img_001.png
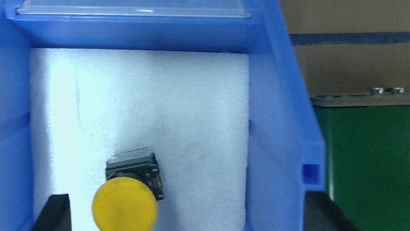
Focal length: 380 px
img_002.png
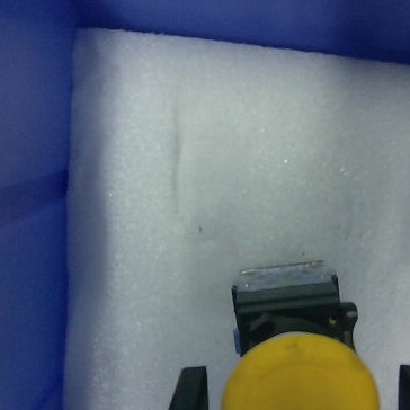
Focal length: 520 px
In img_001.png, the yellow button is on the left.
